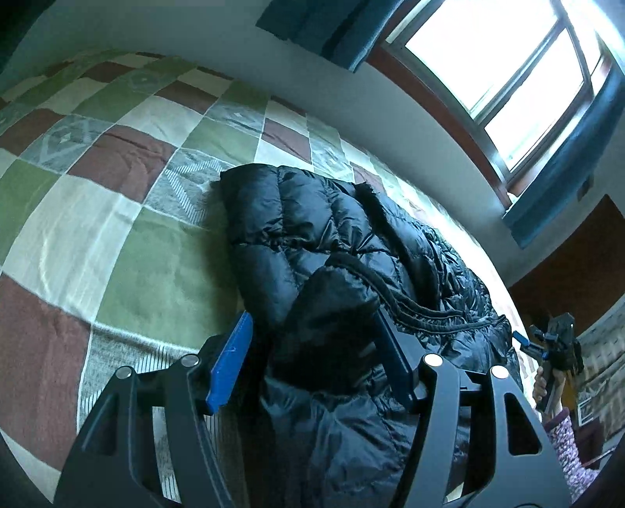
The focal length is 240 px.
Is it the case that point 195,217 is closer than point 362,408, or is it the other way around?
point 362,408

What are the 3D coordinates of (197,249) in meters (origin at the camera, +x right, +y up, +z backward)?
(-0.090, 0.003, -0.174)

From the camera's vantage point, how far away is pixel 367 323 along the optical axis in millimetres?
123

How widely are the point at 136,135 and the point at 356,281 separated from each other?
0.909 ft

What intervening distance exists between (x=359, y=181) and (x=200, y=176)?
0.323 meters

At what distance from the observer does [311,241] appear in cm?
20.5

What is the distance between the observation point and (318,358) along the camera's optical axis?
121mm

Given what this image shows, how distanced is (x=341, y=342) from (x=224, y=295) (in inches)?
3.64

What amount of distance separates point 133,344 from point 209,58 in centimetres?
62.4

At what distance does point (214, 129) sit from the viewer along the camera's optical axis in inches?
11.26

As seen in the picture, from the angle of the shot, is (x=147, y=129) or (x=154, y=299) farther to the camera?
(x=147, y=129)

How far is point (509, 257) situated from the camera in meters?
1.449

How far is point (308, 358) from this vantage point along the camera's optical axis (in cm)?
12.0

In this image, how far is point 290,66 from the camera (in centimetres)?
47.1

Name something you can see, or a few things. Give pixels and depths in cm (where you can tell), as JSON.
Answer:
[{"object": "pale wall", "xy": [426, 135], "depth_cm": 68.0}, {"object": "window", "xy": [508, 67]}, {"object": "checked bedspread", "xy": [117, 242], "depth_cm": 13.2}, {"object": "black quilted puffer jacket", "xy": [313, 242], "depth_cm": 20.6}]

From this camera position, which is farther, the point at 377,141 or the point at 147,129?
the point at 377,141

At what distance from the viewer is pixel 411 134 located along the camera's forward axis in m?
0.675

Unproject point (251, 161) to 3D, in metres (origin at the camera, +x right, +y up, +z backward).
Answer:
(-0.080, 0.118, -0.289)
